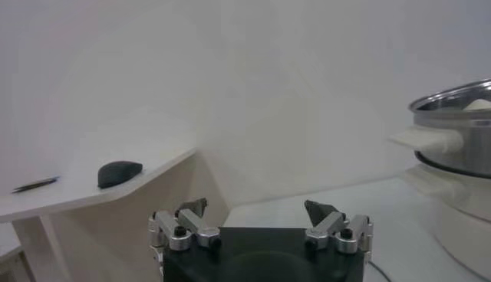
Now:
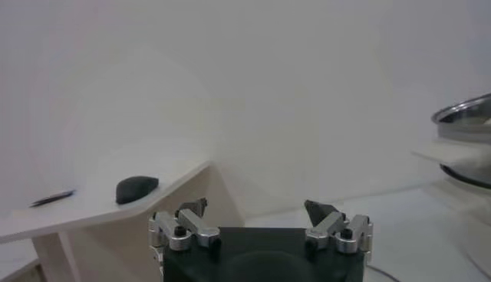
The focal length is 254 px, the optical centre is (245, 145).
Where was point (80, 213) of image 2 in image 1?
[62, 197]
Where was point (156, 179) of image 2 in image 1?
[140, 164]
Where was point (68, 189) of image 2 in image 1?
[51, 176]
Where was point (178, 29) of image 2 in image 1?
[164, 13]
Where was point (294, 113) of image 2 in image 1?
[280, 102]
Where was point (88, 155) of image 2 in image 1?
[72, 140]
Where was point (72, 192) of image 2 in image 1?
[55, 179]
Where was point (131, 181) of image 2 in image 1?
[113, 166]
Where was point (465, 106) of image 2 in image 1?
[441, 96]
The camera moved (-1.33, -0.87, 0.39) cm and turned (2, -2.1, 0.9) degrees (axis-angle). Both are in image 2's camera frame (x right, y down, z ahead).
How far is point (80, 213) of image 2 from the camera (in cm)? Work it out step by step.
Match in image 1: (62, 197)
Lens distortion: small
Corrected for the turn = (62, 197) rotated by (-2, 2.1, -0.9) degrees = (75, 208)
Shift in x = 75 - 80 = -5 px, too small to triangulate
Depth: about 50.0 cm
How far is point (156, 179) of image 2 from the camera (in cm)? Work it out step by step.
Match in image 1: (140, 164)
Lens distortion: small
Corrected for the turn = (140, 164) rotated by (-2, 2.1, -0.9) degrees = (151, 174)
Shift in x = 151 - 156 = -5 px, too small to triangulate
Depth: about 54.2 cm
